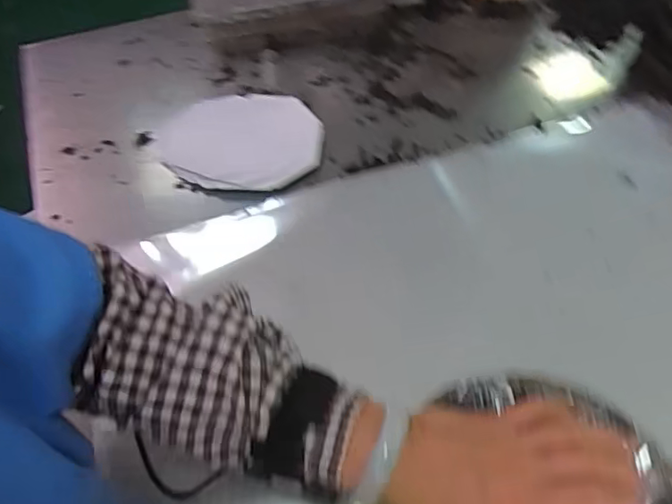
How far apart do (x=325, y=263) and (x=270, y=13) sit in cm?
38.0

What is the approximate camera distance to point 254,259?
25.69 inches

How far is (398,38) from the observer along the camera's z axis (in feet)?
2.61

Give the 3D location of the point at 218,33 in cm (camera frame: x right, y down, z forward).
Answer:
(-16.8, -31.3, 80.1)

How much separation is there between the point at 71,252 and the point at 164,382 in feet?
0.33

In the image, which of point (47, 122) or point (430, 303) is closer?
point (430, 303)

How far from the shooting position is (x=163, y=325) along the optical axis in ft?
1.17

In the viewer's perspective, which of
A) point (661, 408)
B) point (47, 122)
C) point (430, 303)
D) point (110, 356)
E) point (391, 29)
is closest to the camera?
point (110, 356)

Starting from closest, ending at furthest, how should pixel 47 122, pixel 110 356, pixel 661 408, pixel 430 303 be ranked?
pixel 110 356
pixel 661 408
pixel 430 303
pixel 47 122

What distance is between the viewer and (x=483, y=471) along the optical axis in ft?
1.09

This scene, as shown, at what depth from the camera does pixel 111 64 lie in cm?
77.5

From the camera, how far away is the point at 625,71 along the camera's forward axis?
0.79 metres

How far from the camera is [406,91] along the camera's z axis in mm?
744

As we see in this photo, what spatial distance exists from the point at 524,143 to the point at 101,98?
54.7 centimetres

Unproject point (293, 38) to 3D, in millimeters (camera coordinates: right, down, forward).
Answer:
(-62, -310, 814)

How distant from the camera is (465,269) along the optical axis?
62.9 cm

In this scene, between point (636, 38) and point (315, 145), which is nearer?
point (315, 145)

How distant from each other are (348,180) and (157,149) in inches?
9.44

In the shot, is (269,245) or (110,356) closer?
(110,356)

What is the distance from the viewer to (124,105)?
0.73m

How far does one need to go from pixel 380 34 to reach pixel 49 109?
0.46m

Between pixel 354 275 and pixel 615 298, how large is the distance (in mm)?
279

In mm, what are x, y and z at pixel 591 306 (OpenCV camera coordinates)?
(267, 57, 584)
